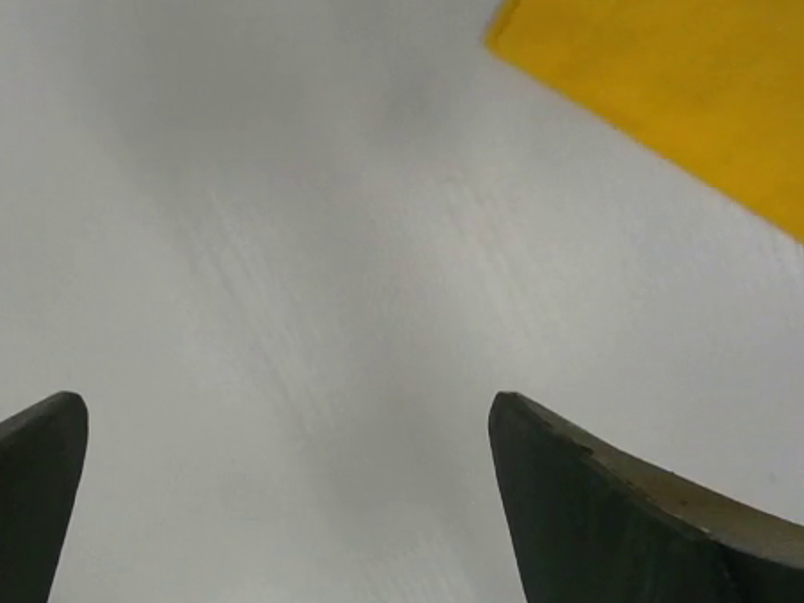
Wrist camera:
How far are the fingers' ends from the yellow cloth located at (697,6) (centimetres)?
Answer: 16.9 cm.
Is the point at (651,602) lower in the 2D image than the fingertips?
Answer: Yes.
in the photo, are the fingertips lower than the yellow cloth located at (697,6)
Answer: Yes.
